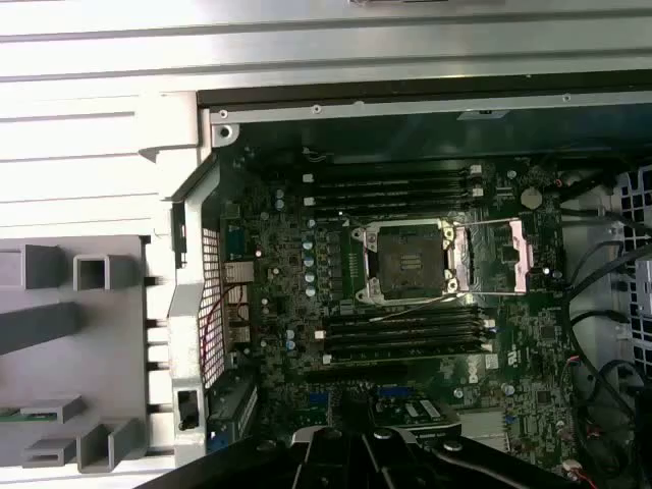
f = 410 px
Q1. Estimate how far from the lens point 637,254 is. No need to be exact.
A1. 30 centimeters

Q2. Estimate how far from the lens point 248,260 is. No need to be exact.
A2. 35 centimeters

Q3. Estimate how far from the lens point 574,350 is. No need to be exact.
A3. 37 centimeters

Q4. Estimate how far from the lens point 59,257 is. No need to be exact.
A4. 37 centimeters

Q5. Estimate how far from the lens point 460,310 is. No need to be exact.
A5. 36 centimeters

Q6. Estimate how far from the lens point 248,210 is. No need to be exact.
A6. 36 centimeters

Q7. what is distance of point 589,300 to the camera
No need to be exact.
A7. 38 centimeters

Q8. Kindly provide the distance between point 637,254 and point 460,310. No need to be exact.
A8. 14 centimeters

